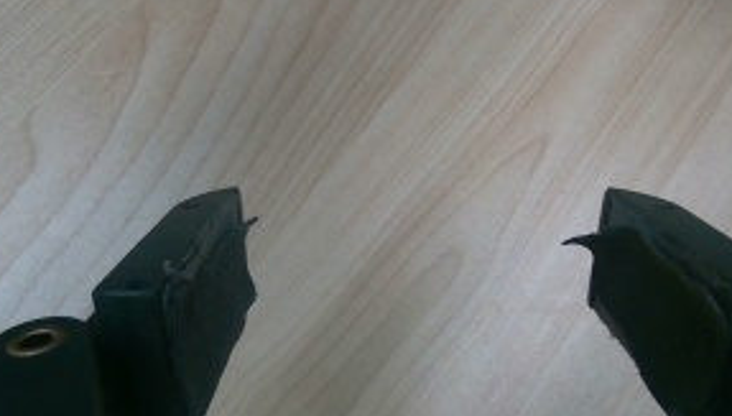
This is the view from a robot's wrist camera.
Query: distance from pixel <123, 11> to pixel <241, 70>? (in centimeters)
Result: It comes to 4.3 centimeters.
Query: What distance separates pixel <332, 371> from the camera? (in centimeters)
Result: It's about 16.2 centimeters away.
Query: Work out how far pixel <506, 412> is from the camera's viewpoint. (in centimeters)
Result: Looks like 16.2 centimeters.
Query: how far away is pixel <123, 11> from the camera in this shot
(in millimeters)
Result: The camera is 184 millimeters from pixel <123, 11>.
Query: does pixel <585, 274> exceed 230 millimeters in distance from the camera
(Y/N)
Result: N
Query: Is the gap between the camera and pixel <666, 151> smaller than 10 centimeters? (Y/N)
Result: N
